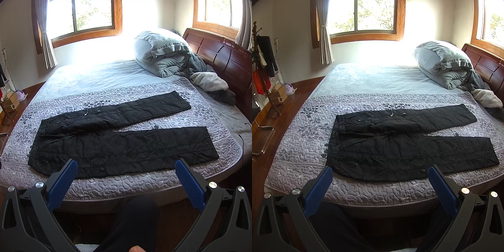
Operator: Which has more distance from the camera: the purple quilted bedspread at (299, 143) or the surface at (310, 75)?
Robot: The surface at (310, 75).
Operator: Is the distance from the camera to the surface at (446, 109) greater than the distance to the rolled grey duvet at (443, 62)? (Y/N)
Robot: N.
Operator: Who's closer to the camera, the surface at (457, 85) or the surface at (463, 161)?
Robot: The surface at (463, 161).
